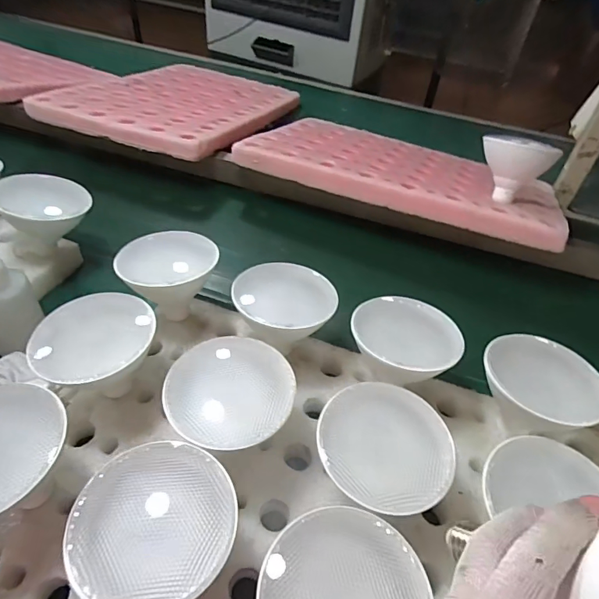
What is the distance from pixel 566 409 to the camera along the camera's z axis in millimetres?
435

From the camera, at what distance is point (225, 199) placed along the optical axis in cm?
84.8

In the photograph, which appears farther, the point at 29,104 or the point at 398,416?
the point at 29,104

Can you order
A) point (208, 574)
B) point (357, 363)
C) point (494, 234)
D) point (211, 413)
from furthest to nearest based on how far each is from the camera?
point (494, 234), point (357, 363), point (211, 413), point (208, 574)

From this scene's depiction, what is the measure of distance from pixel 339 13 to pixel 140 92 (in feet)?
4.033

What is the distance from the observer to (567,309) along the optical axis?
2.186 feet

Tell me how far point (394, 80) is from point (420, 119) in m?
1.056

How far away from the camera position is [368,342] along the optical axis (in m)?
0.456

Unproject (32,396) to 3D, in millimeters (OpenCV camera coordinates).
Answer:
(-224, 81, 375)

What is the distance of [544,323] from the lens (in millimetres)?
654

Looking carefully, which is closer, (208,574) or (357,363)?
(208,574)

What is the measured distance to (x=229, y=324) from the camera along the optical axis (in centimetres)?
58.1

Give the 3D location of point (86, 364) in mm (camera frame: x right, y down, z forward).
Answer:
(-210, 65, 442)

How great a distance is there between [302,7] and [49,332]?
1967 mm

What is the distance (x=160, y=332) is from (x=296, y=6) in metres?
1.892

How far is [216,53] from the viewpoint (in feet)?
7.323

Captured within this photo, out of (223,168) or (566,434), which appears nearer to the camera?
(566,434)

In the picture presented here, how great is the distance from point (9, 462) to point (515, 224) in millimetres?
677

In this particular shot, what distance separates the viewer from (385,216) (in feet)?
2.655

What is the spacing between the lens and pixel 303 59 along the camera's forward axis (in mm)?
2074

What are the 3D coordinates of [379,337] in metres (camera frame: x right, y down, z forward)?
(0.082, 0.039, 0.462)

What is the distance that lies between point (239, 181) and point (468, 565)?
0.794m

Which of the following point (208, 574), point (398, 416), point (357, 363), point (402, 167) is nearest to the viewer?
point (208, 574)
